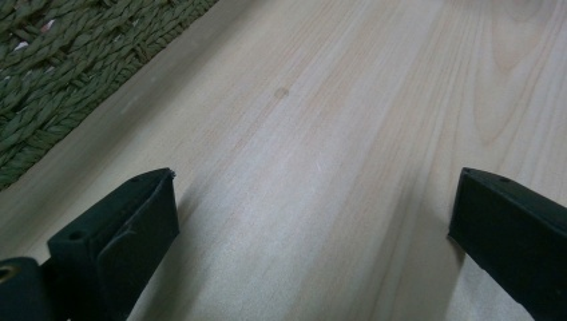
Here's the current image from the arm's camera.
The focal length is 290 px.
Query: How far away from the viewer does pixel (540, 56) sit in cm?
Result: 13
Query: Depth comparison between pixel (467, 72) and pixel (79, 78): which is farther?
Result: pixel (467, 72)
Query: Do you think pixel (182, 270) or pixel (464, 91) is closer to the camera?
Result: pixel (182, 270)
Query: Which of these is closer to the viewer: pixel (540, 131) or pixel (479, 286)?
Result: pixel (479, 286)
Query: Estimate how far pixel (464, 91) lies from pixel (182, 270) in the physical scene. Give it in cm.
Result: 13
